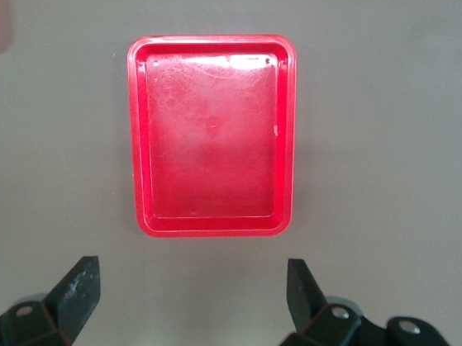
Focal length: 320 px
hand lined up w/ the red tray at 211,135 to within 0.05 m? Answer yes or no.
Yes
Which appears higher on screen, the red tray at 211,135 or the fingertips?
The red tray at 211,135.
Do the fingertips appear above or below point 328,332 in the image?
Above.
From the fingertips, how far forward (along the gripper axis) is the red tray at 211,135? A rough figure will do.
Roughly 39 cm.
